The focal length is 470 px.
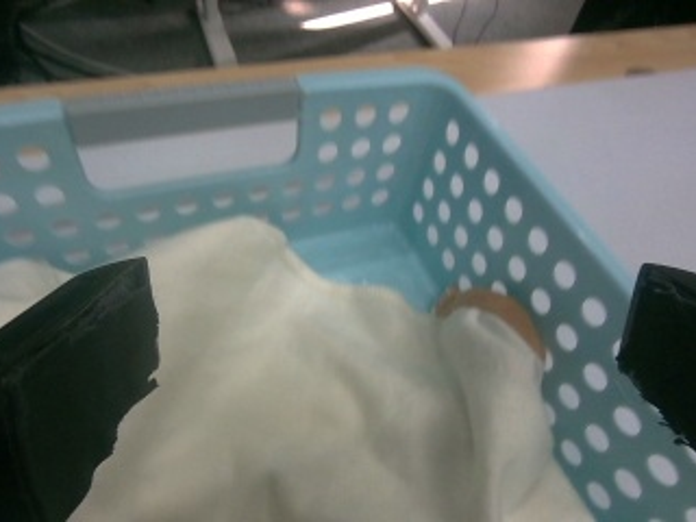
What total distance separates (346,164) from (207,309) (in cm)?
8.8

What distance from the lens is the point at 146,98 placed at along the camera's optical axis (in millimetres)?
160

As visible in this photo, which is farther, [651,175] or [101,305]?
[651,175]

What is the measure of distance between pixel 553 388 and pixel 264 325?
112 mm

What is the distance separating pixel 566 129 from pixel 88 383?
1.136 feet

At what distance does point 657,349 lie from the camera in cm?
7.8

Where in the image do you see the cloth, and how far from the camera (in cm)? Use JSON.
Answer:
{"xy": [318, 392], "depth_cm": 17.3}

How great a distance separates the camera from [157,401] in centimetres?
15.1

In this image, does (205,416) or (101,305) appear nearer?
(101,305)

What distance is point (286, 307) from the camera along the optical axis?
0.669 feet

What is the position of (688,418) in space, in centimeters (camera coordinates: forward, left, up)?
(7.3, -5.3, -2.5)

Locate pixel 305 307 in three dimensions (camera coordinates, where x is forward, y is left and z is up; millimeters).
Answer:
(207, 18, -20)

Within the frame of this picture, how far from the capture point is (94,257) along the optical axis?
0.193m

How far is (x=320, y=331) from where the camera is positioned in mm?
196

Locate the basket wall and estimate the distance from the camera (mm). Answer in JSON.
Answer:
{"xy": [492, 207], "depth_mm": 182}

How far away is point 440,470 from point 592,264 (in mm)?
80

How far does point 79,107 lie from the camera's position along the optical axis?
0.503 ft

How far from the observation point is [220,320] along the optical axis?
0.178 meters

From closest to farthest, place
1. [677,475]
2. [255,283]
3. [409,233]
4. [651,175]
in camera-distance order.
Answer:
[677,475] → [255,283] → [409,233] → [651,175]
